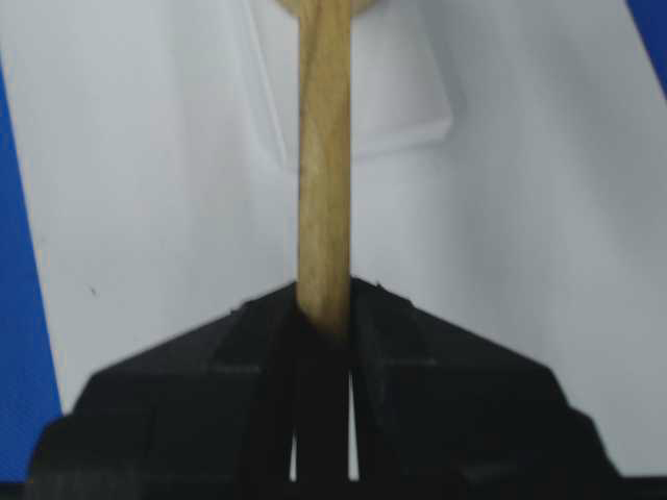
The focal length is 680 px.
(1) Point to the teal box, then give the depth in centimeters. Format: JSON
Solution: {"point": null, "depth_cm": null}
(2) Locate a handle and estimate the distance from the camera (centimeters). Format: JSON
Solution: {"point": [324, 156], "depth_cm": 13.2}
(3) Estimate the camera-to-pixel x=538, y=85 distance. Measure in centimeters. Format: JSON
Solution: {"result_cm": 25.2}
